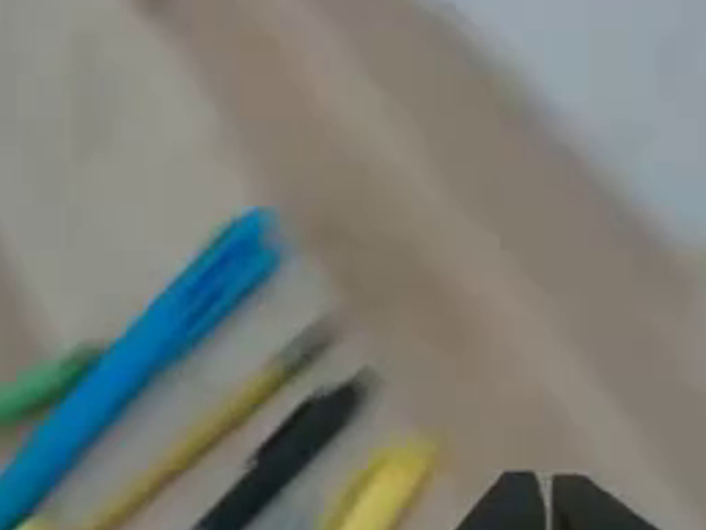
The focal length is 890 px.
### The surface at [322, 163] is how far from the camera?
0.287m.

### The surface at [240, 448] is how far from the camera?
0.265m.

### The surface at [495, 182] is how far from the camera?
0.261m.

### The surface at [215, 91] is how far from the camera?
0.313m.

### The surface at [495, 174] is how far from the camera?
0.262m.

